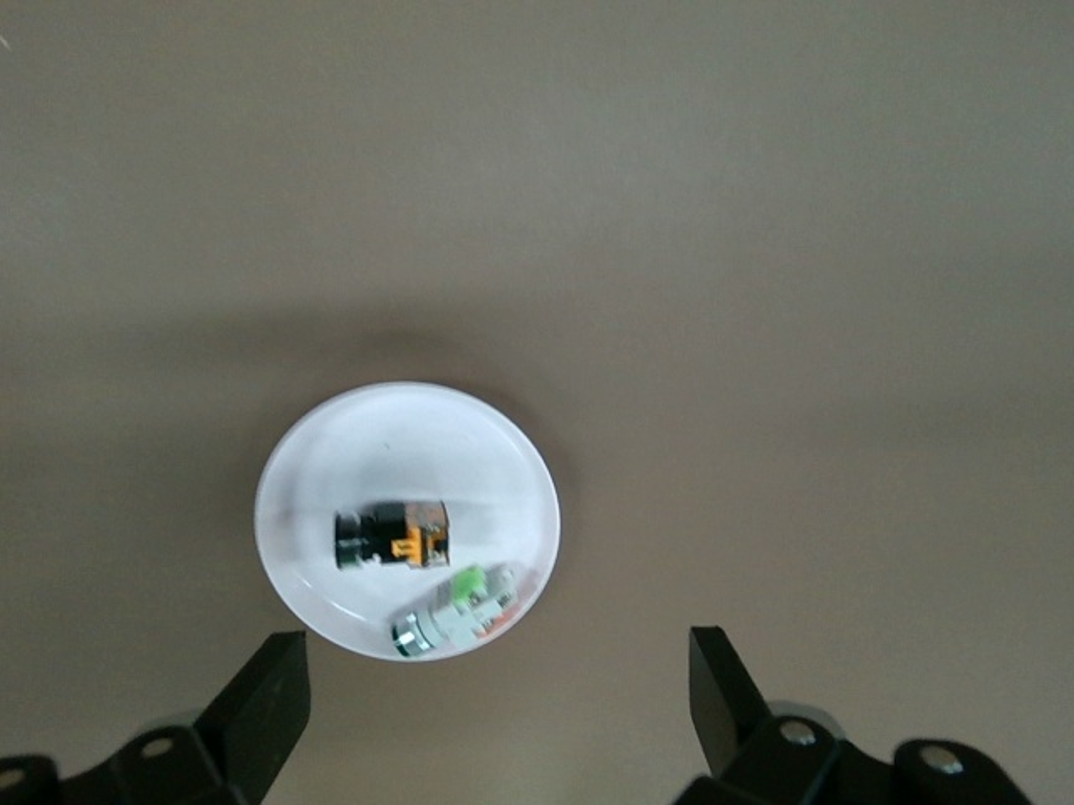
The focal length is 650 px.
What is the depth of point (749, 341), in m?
0.408
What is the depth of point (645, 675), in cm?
45.9
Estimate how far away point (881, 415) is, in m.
0.428
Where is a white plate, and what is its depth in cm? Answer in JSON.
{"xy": [390, 440], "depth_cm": 39.9}
